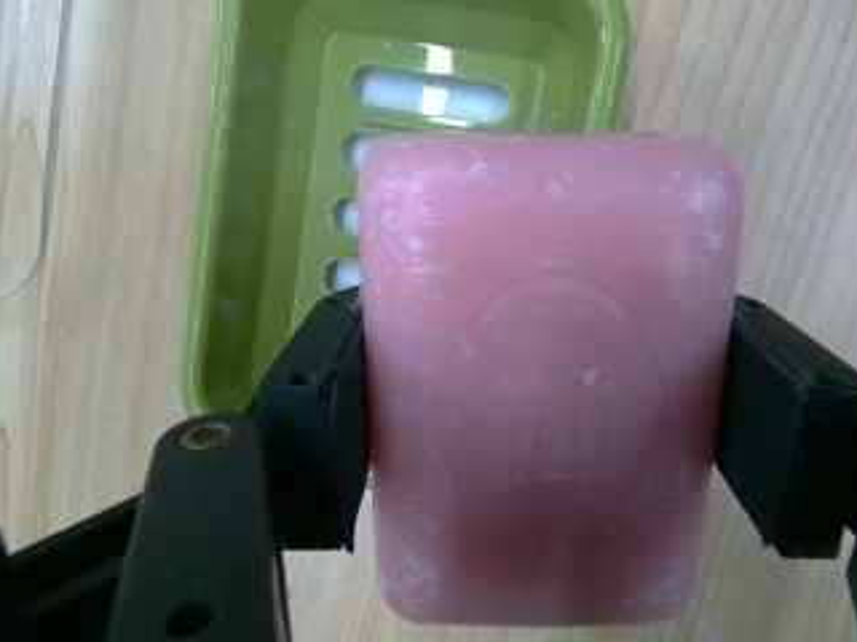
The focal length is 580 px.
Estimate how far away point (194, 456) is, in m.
0.063
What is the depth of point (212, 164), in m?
0.135
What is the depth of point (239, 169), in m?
0.139
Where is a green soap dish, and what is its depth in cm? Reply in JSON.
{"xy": [341, 73], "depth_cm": 15.4}
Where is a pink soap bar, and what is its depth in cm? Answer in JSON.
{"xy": [550, 242], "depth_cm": 6.5}
